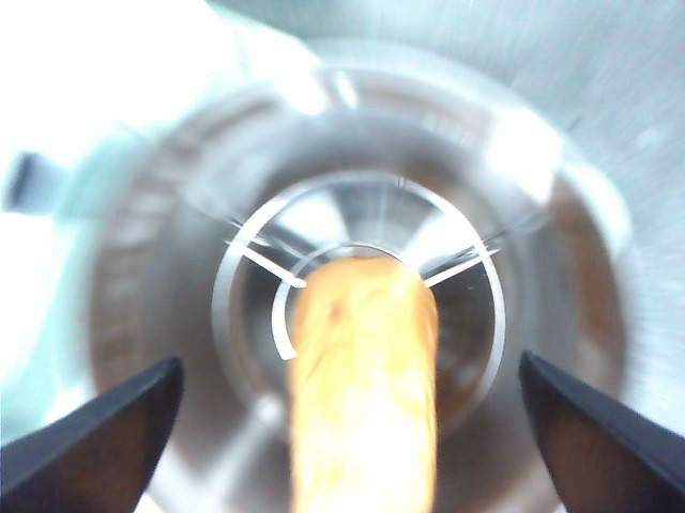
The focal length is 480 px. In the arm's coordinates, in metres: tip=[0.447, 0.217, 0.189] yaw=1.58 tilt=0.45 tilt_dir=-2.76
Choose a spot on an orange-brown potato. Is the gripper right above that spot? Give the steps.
Orange-brown potato: pixel (364, 386)
Going straight down, the gripper lands at: (361, 362)
Error right in the picture ≈ 0.001 m
Error up in the picture ≈ -0.006 m
Picture right, in the arm's axes = (cos(yaw), sin(yaw)) = (cos(1.58), sin(1.58)) = (-0.009, 1.000)
Picture up, in the arm's axes = (-sin(yaw), cos(yaw)) = (-1.000, -0.009)
Move = error right × picture right + error up × picture up = 0.001 × (-0.009, 1.000) + (-0.006) × (-1.000, -0.009) = (0.006, 0.001) m
Target = tip + move = (0.447, 0.217) + (0.006, 0.001) = (0.453, 0.218) m
Distance to move = √(0.006² + 0.001²) = 0.006 m
Lined up (within 0.02 m)? 0.006 < 0.02, so yes
